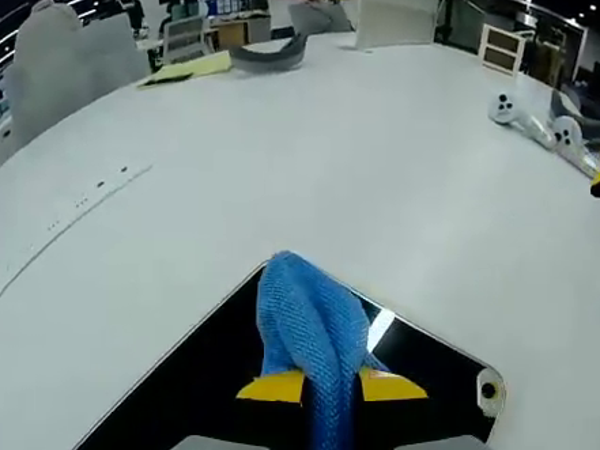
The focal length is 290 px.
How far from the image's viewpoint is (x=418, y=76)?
53.7cm

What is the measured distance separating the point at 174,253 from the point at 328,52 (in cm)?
75.2

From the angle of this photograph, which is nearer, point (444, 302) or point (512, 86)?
point (444, 302)

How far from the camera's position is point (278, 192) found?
233mm

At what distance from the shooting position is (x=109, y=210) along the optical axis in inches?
9.16

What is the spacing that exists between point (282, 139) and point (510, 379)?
294 millimetres

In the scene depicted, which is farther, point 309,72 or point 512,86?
point 512,86

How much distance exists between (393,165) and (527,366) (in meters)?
0.205

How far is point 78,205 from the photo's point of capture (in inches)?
9.60

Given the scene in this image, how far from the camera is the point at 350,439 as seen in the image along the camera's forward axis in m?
0.077

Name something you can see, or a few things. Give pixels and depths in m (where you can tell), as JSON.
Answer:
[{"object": "white worktop", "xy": [280, 170], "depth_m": 0.256}, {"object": "mirror", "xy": [170, 435]}]

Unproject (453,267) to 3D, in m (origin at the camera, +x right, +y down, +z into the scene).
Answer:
(0.101, 0.027, 0.170)

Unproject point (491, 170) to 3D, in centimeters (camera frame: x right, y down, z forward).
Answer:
(20.5, -6.3, 25.8)

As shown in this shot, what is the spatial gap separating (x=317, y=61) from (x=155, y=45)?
2709 mm

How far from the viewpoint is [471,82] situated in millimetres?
568

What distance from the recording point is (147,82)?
587mm

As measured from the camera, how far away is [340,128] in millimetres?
318

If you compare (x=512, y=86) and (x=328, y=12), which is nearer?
(x=512, y=86)
